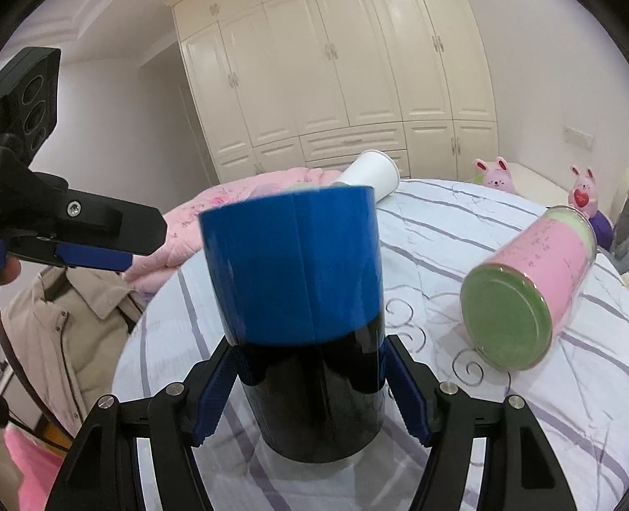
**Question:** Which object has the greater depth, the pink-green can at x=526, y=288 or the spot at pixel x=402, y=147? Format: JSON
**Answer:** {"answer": "spot at pixel x=402, y=147"}

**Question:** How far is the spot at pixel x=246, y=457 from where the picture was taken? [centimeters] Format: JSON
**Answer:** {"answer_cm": 9.8}

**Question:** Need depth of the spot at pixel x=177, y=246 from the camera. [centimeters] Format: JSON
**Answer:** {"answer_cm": 83.8}

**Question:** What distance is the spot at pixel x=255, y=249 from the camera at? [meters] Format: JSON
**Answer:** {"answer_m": 0.069}

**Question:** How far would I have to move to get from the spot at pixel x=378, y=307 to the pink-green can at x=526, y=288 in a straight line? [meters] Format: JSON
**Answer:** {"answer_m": 0.071}

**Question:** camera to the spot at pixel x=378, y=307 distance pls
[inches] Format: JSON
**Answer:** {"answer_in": 3.4}

